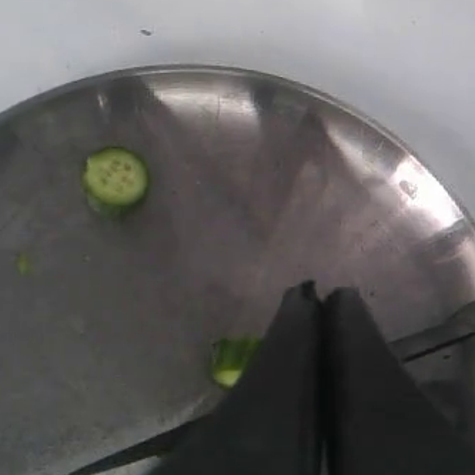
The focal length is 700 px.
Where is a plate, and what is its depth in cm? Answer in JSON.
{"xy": [258, 169], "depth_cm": 31.1}
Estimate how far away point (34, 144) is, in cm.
28.0
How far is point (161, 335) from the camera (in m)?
0.271
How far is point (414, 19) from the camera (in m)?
0.374
